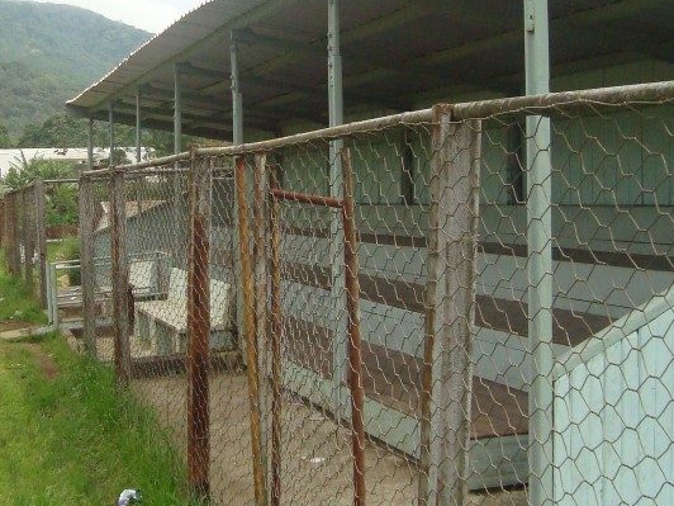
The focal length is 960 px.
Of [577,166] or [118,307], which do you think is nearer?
[118,307]

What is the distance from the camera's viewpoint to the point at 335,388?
13.8 feet

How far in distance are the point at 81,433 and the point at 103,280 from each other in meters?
5.04

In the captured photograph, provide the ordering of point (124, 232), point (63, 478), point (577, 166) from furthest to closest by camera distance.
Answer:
point (577, 166) > point (124, 232) > point (63, 478)

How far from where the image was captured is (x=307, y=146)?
3594mm

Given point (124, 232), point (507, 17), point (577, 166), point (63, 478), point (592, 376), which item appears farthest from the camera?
point (577, 166)

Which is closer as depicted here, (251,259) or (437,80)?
(251,259)

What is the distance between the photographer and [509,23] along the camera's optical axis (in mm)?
7975

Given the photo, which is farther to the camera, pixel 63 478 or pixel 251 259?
pixel 63 478

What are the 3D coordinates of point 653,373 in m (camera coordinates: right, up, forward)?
(1.38, -0.52, 4.46)

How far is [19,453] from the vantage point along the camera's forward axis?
5754 mm

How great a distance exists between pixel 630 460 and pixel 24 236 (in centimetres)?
1087

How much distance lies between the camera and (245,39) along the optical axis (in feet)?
29.8

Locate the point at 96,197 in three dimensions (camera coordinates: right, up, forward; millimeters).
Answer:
(-2110, 486, 8316)

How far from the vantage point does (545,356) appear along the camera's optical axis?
4.22 meters

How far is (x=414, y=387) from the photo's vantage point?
512 centimetres

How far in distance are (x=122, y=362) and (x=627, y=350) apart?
3.46m

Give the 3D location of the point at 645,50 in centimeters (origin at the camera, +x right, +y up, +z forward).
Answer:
(267, 177, 855)

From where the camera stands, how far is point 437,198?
2.40 metres

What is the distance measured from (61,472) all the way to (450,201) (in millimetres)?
3725

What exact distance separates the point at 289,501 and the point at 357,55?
6.34 m

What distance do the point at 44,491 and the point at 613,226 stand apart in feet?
19.7

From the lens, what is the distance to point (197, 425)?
4498 mm
